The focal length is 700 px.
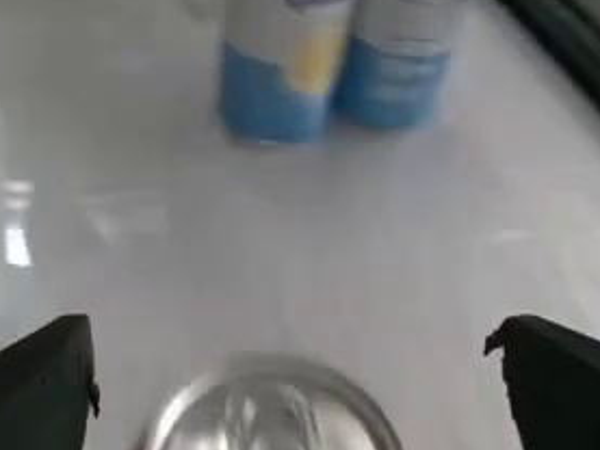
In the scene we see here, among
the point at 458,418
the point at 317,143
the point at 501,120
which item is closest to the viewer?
the point at 458,418

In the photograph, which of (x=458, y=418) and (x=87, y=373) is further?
(x=458, y=418)

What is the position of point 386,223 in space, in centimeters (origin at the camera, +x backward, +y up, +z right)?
(-36.9, 0.0, 4.3)

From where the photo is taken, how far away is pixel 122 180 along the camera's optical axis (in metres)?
0.362

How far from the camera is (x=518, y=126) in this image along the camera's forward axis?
0.447 m

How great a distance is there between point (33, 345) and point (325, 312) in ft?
0.780

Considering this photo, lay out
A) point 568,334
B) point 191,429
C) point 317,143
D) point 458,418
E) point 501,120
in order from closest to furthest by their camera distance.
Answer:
point 568,334, point 191,429, point 458,418, point 317,143, point 501,120

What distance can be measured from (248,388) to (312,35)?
228 millimetres

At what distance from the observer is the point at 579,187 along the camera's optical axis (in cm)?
41.4

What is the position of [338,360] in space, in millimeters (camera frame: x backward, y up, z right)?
(-306, -58, 16)

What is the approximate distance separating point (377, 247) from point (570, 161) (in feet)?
0.487

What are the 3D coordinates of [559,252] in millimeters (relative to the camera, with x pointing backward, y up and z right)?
(-374, -14, 132)

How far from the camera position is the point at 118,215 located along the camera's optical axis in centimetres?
34.4

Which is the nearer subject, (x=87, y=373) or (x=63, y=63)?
(x=87, y=373)

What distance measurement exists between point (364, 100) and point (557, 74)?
6.98 inches

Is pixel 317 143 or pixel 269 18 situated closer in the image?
pixel 269 18

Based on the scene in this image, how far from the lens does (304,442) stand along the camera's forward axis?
0.482 feet

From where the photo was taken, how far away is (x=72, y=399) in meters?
0.093

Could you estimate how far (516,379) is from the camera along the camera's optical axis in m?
0.104

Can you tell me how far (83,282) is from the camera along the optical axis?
313 millimetres

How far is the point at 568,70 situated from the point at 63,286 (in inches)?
14.61

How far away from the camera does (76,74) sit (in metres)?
0.419

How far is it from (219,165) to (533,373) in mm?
297
